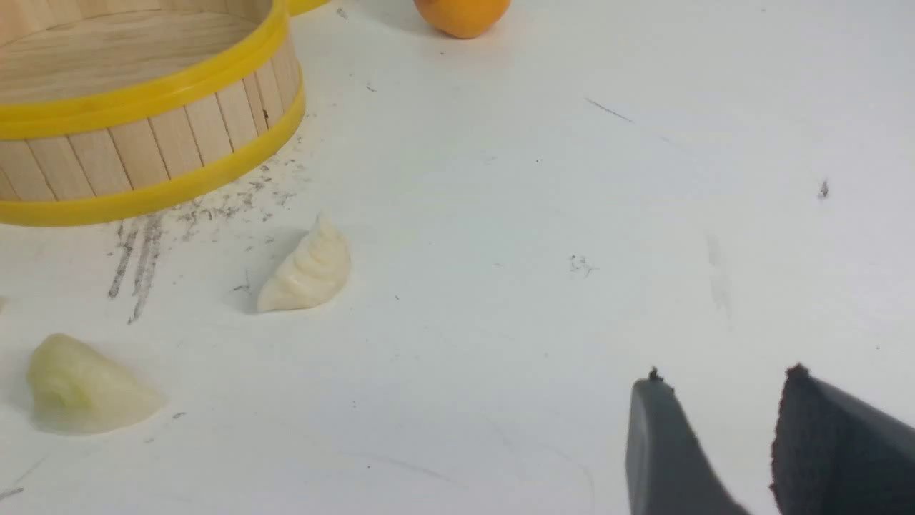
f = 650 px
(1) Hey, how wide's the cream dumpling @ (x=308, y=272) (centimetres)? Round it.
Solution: Around 3 cm, I'd say.
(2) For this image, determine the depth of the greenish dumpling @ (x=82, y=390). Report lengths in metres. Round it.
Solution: Depth: 0.25 m.
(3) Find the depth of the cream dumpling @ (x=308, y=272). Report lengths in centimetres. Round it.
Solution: 30 cm, roughly.
